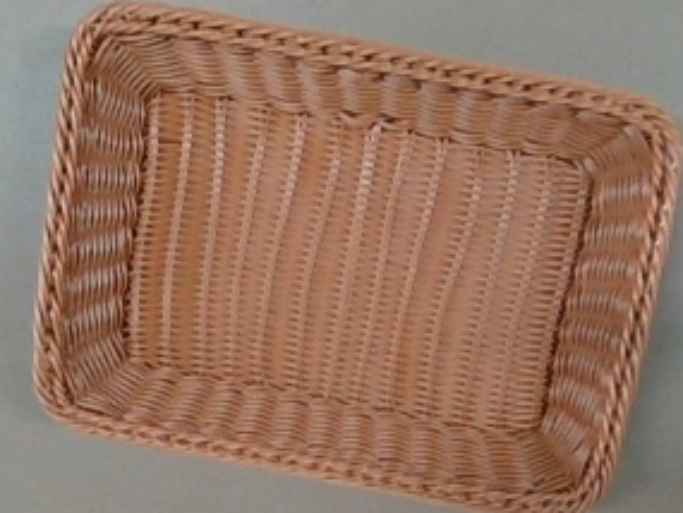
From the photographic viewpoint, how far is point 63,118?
0.53 meters

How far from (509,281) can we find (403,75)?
14.4cm

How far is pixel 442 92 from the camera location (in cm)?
53.3

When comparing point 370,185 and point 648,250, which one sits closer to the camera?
point 648,250

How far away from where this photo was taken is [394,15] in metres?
0.58

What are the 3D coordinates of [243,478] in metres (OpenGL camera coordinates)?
(-0.064, -0.146, -0.598)

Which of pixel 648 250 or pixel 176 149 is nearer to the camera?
pixel 648 250

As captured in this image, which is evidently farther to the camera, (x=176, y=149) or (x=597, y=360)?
(x=176, y=149)

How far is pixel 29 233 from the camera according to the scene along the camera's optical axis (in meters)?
0.60

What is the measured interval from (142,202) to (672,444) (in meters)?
0.37

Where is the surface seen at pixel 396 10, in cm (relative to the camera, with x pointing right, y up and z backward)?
(3.3, 14.5, -58.1)

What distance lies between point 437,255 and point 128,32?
0.22m

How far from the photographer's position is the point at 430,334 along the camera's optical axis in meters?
0.58

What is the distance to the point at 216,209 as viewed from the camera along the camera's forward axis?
0.59 m

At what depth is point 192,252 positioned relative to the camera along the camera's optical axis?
1.937 feet

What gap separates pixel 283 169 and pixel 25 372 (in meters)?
0.21

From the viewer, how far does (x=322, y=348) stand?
1.931ft

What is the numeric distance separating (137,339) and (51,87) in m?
0.16

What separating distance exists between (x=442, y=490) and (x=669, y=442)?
0.16 metres

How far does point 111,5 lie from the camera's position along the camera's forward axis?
1.738 ft

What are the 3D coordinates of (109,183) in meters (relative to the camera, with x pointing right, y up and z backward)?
(-0.138, 0.042, -0.567)
